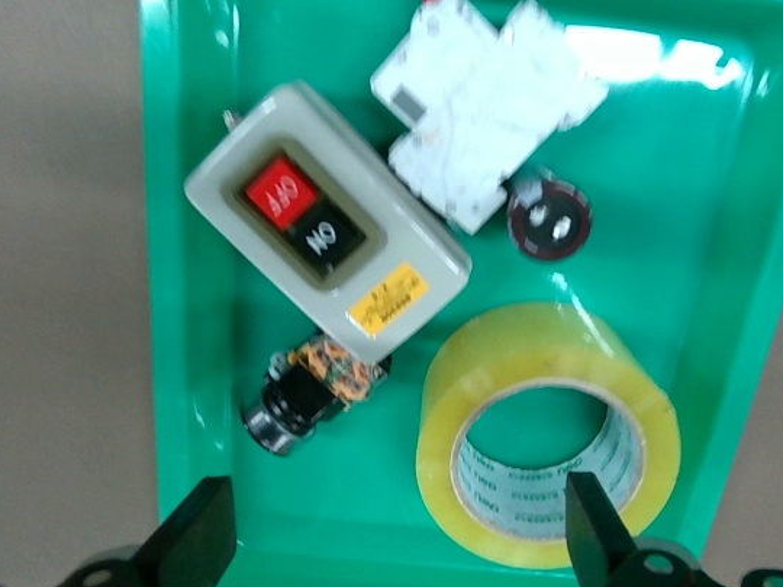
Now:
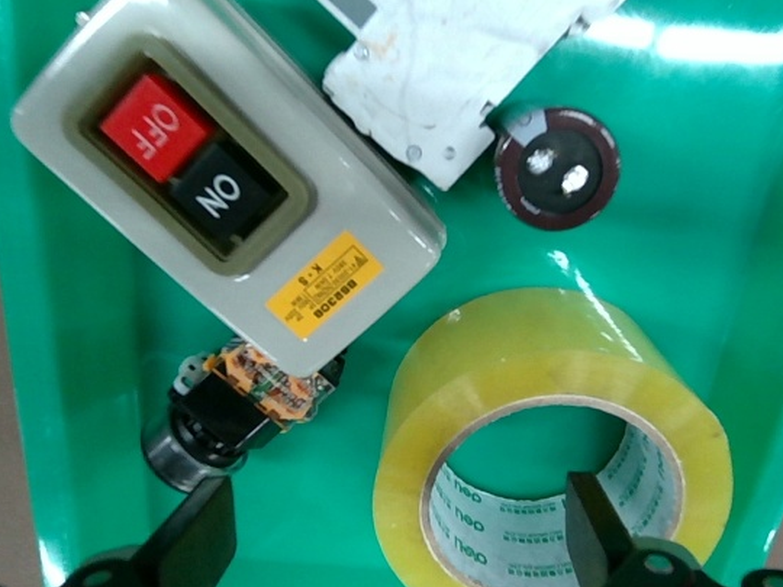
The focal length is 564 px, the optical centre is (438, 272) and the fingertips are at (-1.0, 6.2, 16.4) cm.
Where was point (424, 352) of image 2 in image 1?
[451, 350]
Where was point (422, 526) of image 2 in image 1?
[452, 478]
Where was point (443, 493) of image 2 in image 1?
[465, 460]
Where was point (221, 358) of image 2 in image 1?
[303, 352]
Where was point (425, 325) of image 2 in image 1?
[452, 329]
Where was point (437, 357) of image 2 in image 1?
[461, 352]
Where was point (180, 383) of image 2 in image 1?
[273, 370]
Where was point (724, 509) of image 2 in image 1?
[675, 466]
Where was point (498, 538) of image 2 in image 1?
[507, 495]
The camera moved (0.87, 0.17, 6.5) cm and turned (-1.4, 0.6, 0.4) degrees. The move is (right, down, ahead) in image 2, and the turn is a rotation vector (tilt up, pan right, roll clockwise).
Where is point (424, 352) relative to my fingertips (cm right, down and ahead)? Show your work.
Same point in image 1: (451, 350)
Lens distortion: small
Without the rotation = (451, 350) rotated by (1.4, -0.6, -0.4) degrees = (446, 336)
Shift in x = 446 − 424 = 22 px
Pixels from centre = 446 − 438 = 8 px
Depth = (focal length × move right − pixels from centre × move ahead) / shift = (564 × 0.87 − 8 × 6.5) / 22 = (490.68 − 52) / 22 = 438.68 / 22 = 19.9 cm
Right of the camera = (x − centre x) × depth / focal length = (424 − 438) × 19.9 / 564 = -0.5 cm
Down from the camera = (y − centre y) × depth / focal length = (352 − 272) × 19.9 / 564 = 2.8 cm
Offset = (right, down, depth) − fingertips = (-0.5, 2.8, 19.9) − (-1.0, 6.2, 16.4) = (0.5, -3.4, 3.5) cm
Between the fingers? no
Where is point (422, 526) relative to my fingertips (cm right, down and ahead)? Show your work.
Same point in image 1: (452, 478)
Lens distortion: small
Without the rotation = (452, 478) rotated by (1.4, -0.6, -0.4) degrees = (447, 462)
Shift in y = 462 − 526 = -64 px
Pixels from centre = 462 − 272 = 190 px
Depth = (focal length × move down − pixels from centre × move ahead) / shift = (564 × 0.17 − 190 × 6.5) / (-64) = (95.88 − 1235) / (-64) = -1139.12 / (-64) = 17.8 cm
Right of the camera = (x − centre x) × depth / focal length = (422 − 438) × 17.8 / 564 = -0.5 cm
Down from the camera = (y − centre y) × depth / focal length = (526 − 272) × 17.8 / 564 = 8.0 cm
Offset = (right, down, depth) − fingertips = (-0.5, 8.0, 17.8) − (-1.0, 6.2, 16.4) = (0.5, 1.8, 1.4) cm
Between the fingers? no
